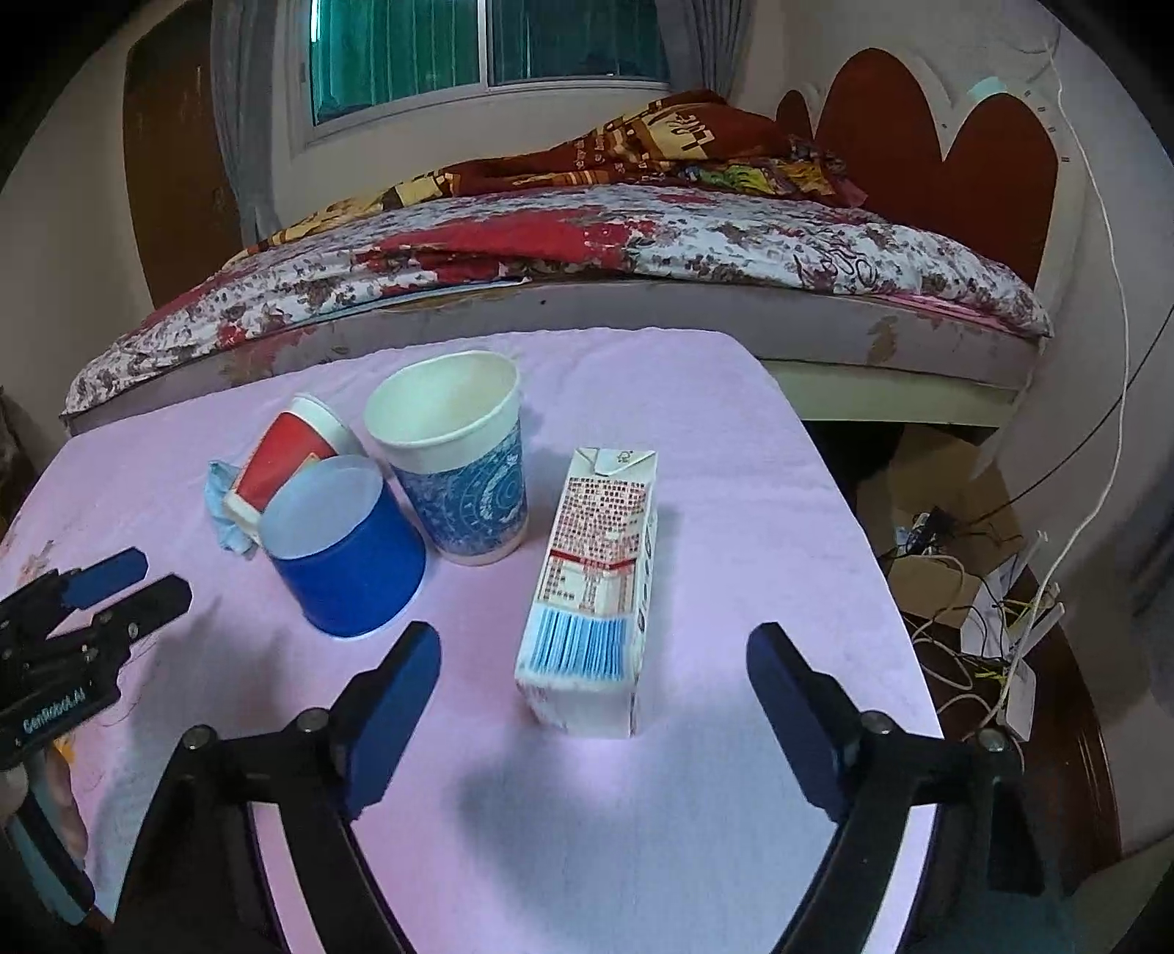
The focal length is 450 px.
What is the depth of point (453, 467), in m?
0.167
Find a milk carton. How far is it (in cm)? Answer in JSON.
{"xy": [594, 587], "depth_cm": 14.7}
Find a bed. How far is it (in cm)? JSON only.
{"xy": [587, 249], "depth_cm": 42.7}
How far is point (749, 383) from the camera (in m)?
0.330
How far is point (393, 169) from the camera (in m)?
1.329
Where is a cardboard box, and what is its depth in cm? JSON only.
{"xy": [976, 573], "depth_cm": 57.7}
